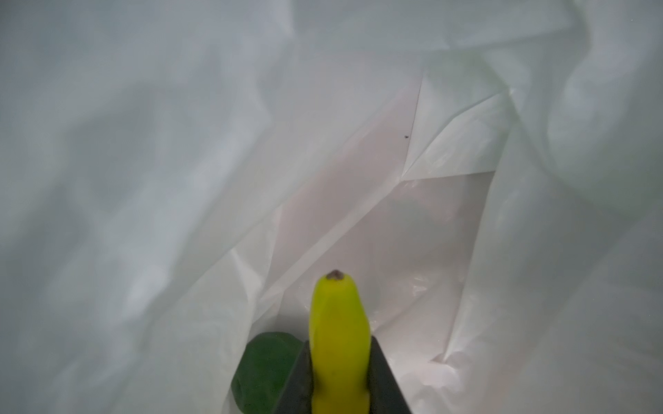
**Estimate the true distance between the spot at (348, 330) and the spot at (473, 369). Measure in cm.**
16.0 centimeters

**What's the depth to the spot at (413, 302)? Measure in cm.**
20.5 centimeters

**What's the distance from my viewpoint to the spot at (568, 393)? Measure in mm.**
154 millimeters

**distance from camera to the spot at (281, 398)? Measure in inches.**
2.6 inches

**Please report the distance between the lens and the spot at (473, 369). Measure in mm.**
179 millimeters

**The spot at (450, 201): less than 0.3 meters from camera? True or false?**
true

